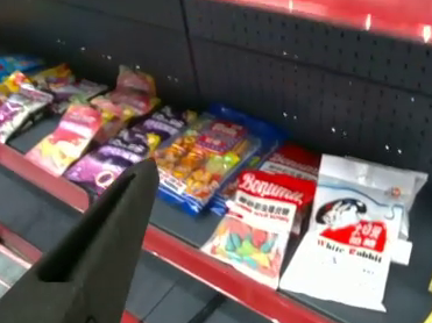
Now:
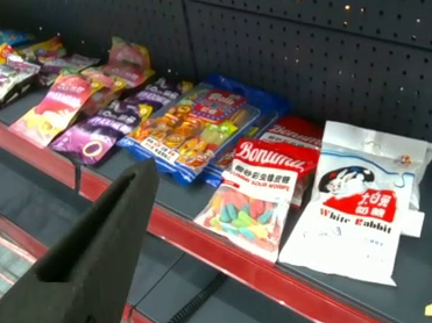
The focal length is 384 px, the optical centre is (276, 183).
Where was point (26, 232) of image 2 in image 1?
[37, 249]
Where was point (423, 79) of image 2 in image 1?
[411, 116]
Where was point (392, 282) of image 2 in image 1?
[383, 308]
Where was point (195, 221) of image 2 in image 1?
[202, 249]
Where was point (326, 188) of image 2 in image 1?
[322, 220]
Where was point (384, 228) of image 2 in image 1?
[375, 257]
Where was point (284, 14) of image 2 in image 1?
[283, 54]
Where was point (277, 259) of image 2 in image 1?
[278, 286]
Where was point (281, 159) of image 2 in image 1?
[281, 191]
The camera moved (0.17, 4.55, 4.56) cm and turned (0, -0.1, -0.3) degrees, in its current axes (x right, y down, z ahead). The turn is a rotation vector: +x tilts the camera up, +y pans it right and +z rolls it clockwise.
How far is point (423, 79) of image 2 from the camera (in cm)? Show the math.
Match in image 1: (411, 116)
Lens distortion: small
With the camera's turn undone = (411, 116) rotated by (0, 0.1, 0.3) degrees = (412, 117)
Parallax in y = 117 - 79 = 38 px
Pixels from centre = 117 - 183 = -66 px
Depth = (focal length * move down - pixels from centre * move ahead) / parallax = (384 * 4.55 - (-66) * 4.56) / 38 = (1747.2 - (-300.96)) / 38 = 2048.16 / 38 = 53.9 cm
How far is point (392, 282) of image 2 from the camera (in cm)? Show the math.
Match in image 1: (383, 308)
Lens distortion: small
With the camera's turn undone = (383, 308) rotated by (0, 0.1, 0.3) degrees = (383, 309)
Parallax in y = 309 - 282 = 27 px
Pixels from centre = 309 - 183 = 126 px
Depth = (focal length * move down - pixels from centre * move ahead) / parallax = (384 * 4.55 - 126 * 4.56) / 27 = (1747.2 - 574.56) / 27 = 1172.64 / 27 = 43.4 cm
